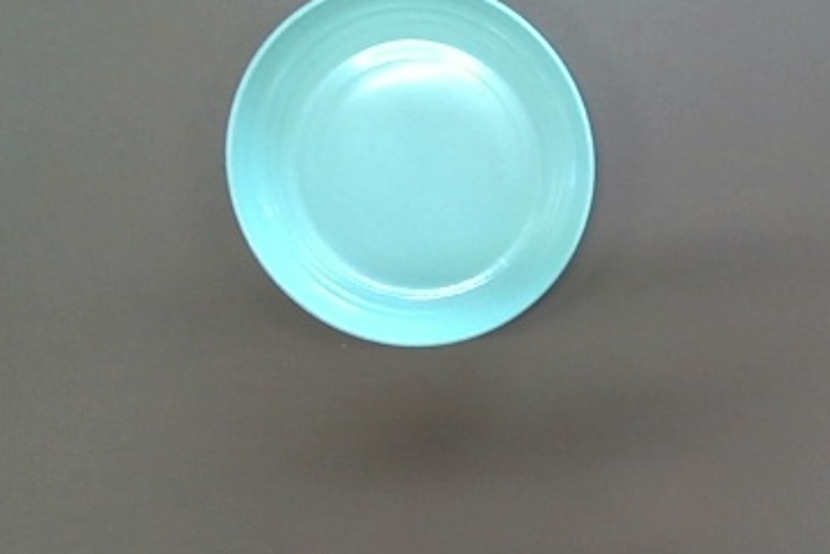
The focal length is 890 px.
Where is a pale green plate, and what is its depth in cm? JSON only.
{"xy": [411, 165], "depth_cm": 49.2}
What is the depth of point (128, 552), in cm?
55.2
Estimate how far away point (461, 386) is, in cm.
52.9
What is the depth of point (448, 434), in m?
0.537
